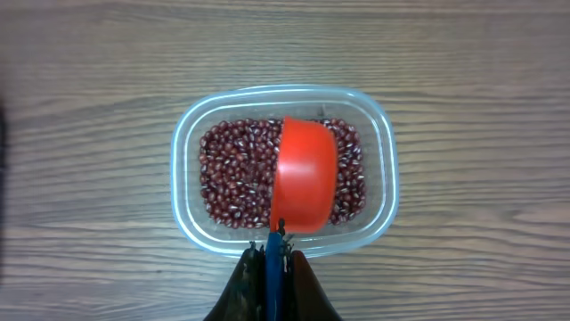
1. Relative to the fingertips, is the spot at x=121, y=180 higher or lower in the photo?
higher
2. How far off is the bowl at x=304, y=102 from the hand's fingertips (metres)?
0.142 metres
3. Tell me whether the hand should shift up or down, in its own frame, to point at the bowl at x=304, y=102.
up
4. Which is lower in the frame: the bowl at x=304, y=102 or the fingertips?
the fingertips
